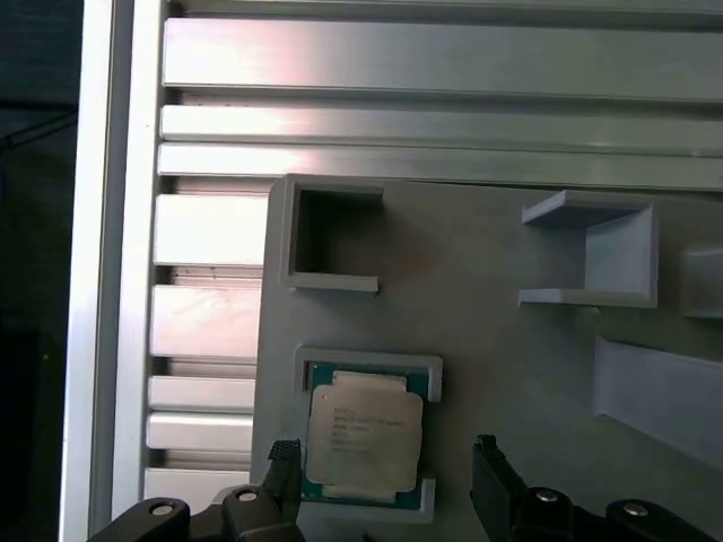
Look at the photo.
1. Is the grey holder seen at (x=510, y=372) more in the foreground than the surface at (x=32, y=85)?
Yep.
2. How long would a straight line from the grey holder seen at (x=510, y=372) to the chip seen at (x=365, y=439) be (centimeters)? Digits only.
6.6
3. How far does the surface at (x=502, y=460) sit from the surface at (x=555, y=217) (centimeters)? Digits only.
9.2
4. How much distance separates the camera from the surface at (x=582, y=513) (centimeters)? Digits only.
10.8
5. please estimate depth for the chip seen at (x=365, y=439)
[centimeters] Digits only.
17.1
